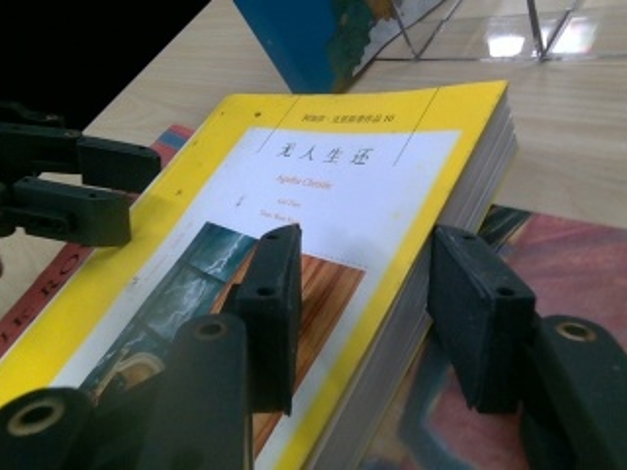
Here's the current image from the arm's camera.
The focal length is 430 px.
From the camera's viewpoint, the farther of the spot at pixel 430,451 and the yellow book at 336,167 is the yellow book at 336,167.
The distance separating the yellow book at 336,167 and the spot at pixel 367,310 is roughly 58 mm.
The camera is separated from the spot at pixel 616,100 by 190 mm.
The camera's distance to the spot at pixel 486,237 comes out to 101 mm.
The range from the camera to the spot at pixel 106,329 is 149 mm.
